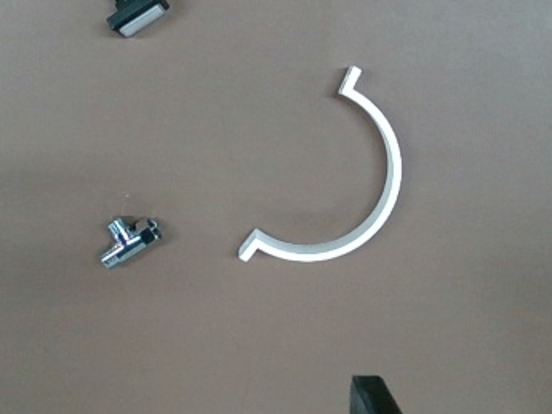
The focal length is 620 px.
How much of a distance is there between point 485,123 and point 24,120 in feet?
1.338

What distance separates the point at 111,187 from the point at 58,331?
150 millimetres

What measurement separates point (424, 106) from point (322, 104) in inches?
3.48

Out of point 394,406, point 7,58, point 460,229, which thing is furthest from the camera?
point 460,229

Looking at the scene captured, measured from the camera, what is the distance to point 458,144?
558 mm

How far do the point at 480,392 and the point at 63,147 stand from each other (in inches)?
17.54

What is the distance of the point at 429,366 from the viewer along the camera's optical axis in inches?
23.68

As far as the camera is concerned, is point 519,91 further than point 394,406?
Yes

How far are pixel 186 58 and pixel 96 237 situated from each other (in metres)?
0.183

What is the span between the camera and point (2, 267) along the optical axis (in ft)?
1.851

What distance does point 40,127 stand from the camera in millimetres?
538

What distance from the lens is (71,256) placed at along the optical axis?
1.852ft

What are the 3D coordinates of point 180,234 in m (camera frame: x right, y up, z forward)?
(-0.089, -0.024, 0.564)

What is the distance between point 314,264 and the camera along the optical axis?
57.6cm

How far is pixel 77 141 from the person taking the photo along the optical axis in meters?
0.542

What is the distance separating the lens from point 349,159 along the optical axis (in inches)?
21.90

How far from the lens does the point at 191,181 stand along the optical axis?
55.4 centimetres

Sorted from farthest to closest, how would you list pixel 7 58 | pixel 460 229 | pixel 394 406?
pixel 460 229 > pixel 7 58 > pixel 394 406

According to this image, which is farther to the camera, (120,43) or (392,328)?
(392,328)

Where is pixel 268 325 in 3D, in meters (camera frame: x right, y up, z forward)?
(-0.009, -0.108, 0.587)

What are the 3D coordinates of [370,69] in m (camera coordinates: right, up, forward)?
(0.080, 0.120, 0.540)

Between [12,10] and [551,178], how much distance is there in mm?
497

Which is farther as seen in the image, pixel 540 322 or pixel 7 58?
pixel 540 322
